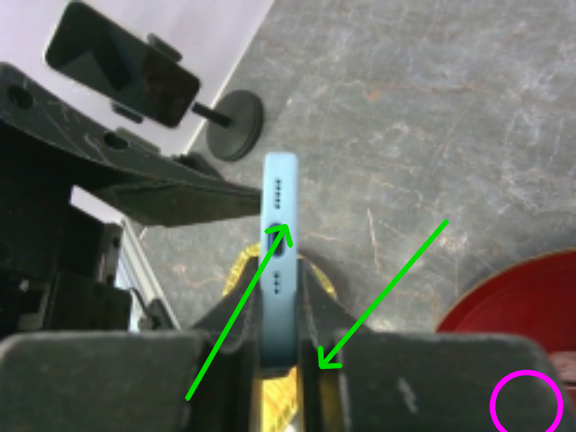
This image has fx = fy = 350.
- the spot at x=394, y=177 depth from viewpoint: 37 cm.
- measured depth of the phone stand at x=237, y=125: 52 cm.
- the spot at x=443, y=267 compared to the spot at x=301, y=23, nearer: The spot at x=443, y=267.
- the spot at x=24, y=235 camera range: 12 cm.
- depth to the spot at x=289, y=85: 49 cm.
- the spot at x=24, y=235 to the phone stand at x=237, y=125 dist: 42 cm.
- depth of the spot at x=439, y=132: 35 cm.
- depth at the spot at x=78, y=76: 35 cm.
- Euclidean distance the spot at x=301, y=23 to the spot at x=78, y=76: 30 cm.
